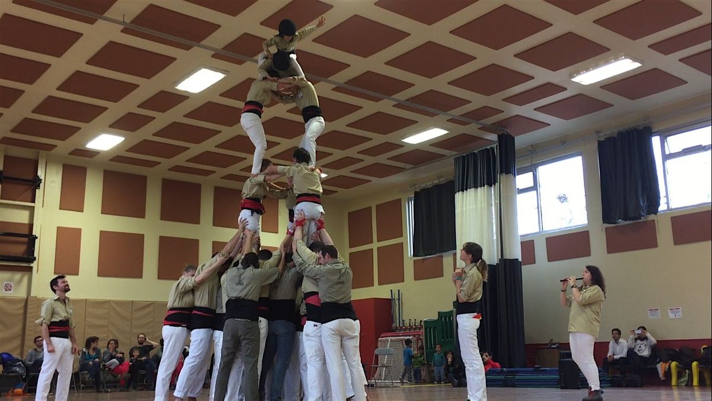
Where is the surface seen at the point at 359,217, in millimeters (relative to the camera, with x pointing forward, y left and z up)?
(22812, -144, -643)

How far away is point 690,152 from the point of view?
7.30 feet

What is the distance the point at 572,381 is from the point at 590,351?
174 inches

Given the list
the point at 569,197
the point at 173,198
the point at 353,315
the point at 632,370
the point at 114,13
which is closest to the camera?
the point at 353,315

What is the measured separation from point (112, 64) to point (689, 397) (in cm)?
1181

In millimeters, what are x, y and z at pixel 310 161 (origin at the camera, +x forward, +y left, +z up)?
(8133, 612, 514)

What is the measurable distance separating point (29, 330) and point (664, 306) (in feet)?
53.2

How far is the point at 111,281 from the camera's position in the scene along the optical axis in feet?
60.1

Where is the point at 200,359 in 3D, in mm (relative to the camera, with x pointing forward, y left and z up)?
(7914, 2011, -2061)

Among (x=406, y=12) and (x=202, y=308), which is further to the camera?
(x=406, y=12)

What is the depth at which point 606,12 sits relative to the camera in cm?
1061

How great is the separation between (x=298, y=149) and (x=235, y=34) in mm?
4170

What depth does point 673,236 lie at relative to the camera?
554 inches

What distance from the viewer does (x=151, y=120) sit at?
15312 mm

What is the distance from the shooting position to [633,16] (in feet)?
35.1

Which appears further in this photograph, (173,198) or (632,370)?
(173,198)

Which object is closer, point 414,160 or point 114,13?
point 114,13

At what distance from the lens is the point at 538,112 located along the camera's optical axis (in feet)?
49.7

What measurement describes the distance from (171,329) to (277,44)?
13.0 ft

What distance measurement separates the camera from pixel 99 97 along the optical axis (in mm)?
13805

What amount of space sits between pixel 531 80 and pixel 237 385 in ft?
30.5

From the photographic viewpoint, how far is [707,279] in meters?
2.19

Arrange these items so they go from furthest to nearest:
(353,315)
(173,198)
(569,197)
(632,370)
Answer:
(173,198)
(569,197)
(632,370)
(353,315)
